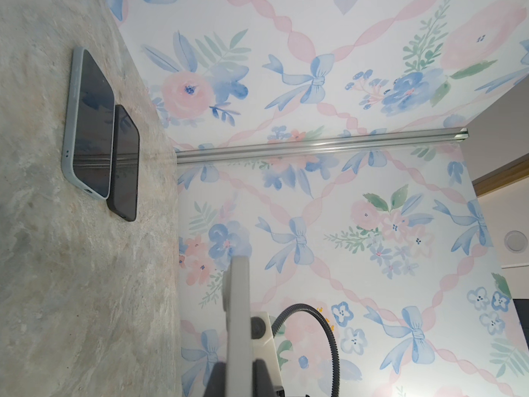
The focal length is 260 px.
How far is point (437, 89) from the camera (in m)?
0.662
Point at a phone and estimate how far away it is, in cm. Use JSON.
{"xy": [89, 112], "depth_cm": 28.4}
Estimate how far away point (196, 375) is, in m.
0.705
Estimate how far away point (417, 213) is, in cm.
79.8
